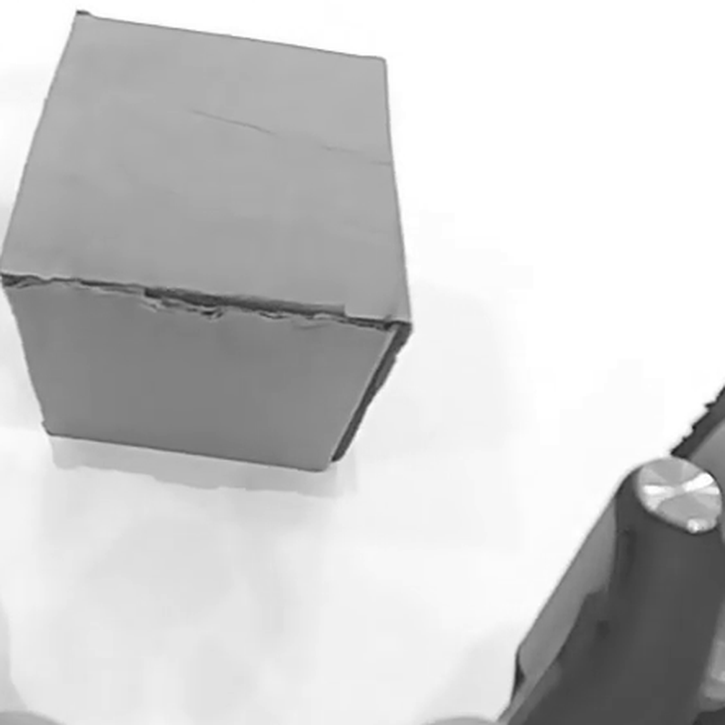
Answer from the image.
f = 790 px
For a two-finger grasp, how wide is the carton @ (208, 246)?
Approx. 8.3 cm
